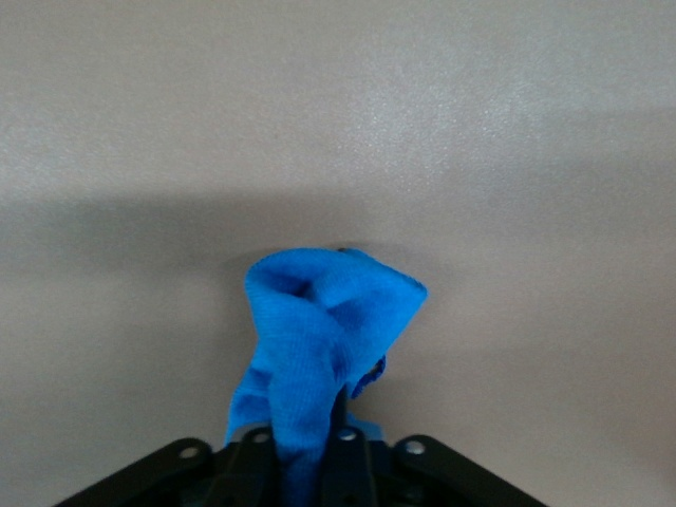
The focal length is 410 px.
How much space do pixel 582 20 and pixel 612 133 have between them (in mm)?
40

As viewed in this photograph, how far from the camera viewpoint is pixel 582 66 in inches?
5.55

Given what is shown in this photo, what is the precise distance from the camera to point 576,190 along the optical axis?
5.84 inches

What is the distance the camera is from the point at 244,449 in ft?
0.360

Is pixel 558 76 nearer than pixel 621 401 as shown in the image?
Yes

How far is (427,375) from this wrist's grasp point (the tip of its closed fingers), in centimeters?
4.7

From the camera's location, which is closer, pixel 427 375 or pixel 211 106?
pixel 211 106

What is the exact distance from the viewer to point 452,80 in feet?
0.454

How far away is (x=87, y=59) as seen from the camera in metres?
0.127

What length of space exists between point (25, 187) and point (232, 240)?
6.8 centimetres

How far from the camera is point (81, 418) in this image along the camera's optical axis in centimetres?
14.8

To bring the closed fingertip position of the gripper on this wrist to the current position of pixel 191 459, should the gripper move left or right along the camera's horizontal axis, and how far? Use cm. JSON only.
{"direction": "left", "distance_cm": 2.8}

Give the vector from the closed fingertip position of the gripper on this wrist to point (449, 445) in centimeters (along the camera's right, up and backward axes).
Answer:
(5.5, -1.7, 0.0)

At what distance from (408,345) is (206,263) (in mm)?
80

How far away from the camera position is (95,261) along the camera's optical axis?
0.452 ft

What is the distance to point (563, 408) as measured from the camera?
16.2 cm

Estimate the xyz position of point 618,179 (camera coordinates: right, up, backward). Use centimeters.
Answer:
(10.2, 2.8, -14.9)

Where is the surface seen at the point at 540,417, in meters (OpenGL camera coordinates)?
(0.080, -0.065, -0.162)

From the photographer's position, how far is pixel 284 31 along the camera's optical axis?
12.9cm

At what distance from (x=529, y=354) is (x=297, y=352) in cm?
9.2

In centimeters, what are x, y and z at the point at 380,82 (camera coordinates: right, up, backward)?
(1.3, 5.8, -13.7)

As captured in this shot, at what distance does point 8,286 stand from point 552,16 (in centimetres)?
20.4

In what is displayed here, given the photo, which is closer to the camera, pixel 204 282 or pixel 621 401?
pixel 204 282

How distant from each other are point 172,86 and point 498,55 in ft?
0.355

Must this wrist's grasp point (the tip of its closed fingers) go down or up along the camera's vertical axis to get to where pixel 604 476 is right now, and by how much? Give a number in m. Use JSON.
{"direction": "down", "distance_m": 0.033}
